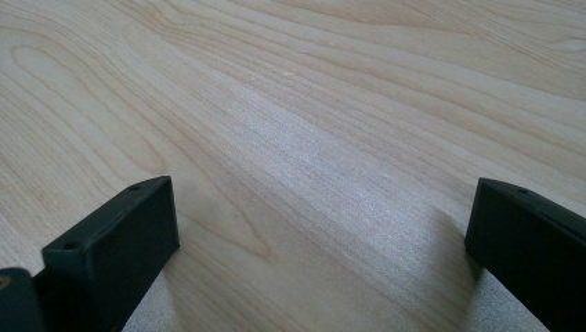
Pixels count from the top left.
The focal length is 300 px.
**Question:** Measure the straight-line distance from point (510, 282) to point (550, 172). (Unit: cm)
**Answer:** 6.1 centimeters

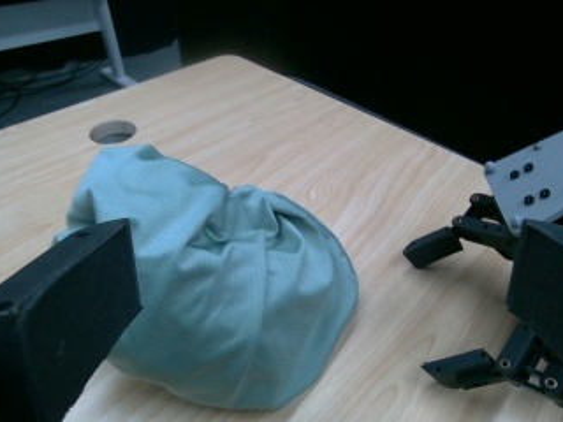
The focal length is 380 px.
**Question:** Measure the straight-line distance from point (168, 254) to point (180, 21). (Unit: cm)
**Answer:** 122.5 centimeters

